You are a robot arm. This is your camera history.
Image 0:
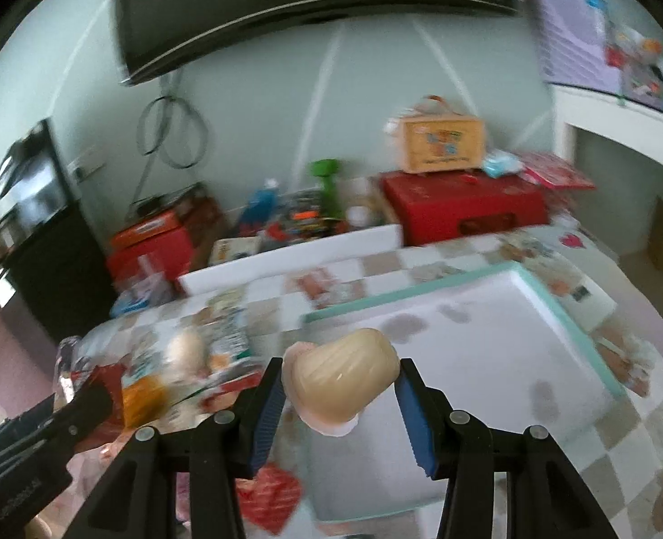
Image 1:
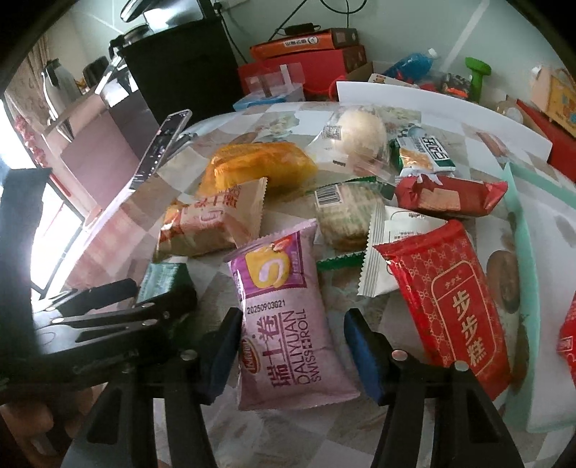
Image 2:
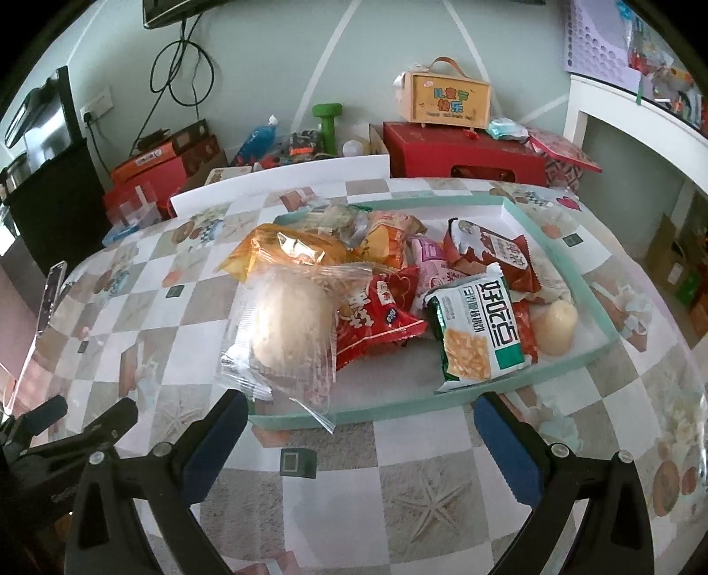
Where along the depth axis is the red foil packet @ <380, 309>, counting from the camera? 15.8 cm.
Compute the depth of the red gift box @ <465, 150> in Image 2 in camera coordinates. 42.1 cm.
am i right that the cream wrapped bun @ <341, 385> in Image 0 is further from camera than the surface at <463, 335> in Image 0 No.
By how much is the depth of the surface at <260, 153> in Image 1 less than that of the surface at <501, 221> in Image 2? 13.5 cm.
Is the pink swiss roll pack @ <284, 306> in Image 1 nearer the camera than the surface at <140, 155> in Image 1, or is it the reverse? The pink swiss roll pack @ <284, 306> in Image 1.
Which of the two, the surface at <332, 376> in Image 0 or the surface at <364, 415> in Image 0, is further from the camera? The surface at <364, 415> in Image 0.
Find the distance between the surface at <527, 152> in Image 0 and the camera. 63.7 cm.
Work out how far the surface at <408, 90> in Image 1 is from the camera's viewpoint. 23.8 cm.
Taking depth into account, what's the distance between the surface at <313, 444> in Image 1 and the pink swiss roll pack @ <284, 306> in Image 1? 8.3 cm.
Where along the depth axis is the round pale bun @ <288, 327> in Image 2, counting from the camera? 13.4 cm.
